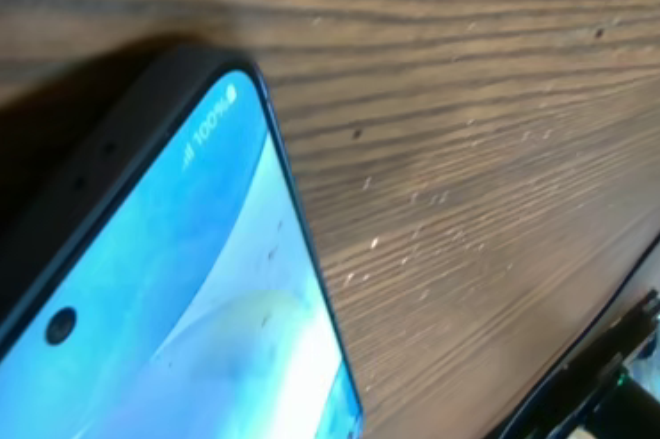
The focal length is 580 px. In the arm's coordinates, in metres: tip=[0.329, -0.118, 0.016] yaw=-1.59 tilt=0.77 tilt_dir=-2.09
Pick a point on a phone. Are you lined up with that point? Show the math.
Phone: at (153, 361)
Where the gripper would land, going straight down: (322, 268)
Error right in the image ≈ -0.030 m
Error up in the image ≈ 0.019 m, ignoring height (the point only appears below the landing spot because of the viewpoint)
Image right, in the arm's axes = (cos(yaw), sin(yaw)) = (cos(-1.59), sin(-1.59)) = (-0.019, -1.000)
Image up, in the arm's axes = (-sin(yaw), cos(yaw)) = (1.000, -0.019)
Move = error right * image right + error up * image up = -0.030 * (-0.019, -1.000) + 0.019 * (1.000, -0.019) = (0.020, 0.030) m
Target = tip + move = (0.329, -0.118) + (0.020, 0.030) = (0.349, -0.088) m
Length of the move = sqrt(0.020^2 + 0.030^2) = 0.036 m
Lined up (within 0.02 m)? 0.036 >= 0.02, so no
